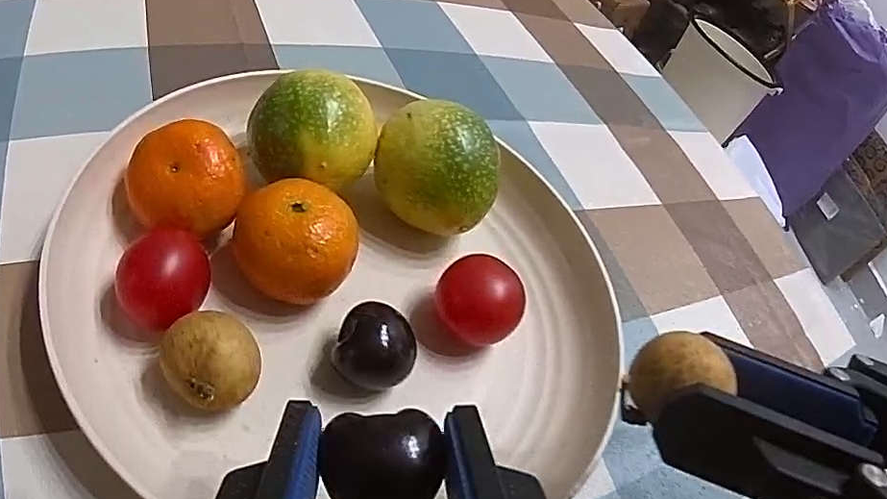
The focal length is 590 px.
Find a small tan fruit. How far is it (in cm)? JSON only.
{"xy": [208, 357], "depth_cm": 15.4}
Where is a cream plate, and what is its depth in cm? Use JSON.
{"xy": [544, 392], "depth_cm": 20.6}
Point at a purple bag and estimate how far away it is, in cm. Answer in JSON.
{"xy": [843, 66], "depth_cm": 96.0}
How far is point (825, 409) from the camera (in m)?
0.11
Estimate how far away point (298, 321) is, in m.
0.20
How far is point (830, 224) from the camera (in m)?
1.20
